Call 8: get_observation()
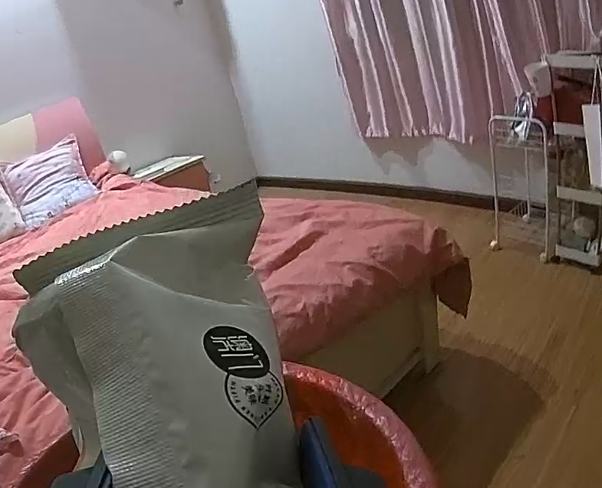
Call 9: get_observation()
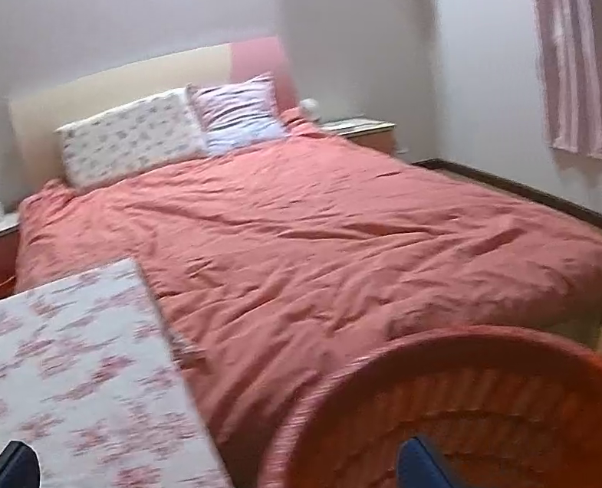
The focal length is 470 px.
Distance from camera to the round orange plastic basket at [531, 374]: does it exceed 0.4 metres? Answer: no
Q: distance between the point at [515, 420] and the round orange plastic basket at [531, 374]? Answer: 0.05 metres
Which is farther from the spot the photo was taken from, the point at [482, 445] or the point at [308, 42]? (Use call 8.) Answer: the point at [308, 42]
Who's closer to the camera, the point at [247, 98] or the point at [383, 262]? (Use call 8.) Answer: the point at [383, 262]
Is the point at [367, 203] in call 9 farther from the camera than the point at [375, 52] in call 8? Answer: no
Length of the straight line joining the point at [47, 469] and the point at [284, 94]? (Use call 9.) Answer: 2.49 metres
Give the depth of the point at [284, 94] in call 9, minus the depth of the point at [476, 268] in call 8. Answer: 0.73 metres
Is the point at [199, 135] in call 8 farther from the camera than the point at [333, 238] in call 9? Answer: yes
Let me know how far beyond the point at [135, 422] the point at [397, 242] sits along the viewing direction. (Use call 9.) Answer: 0.84 metres
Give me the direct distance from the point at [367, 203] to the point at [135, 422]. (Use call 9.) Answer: 1.17 metres
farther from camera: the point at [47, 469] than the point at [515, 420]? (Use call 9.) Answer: no
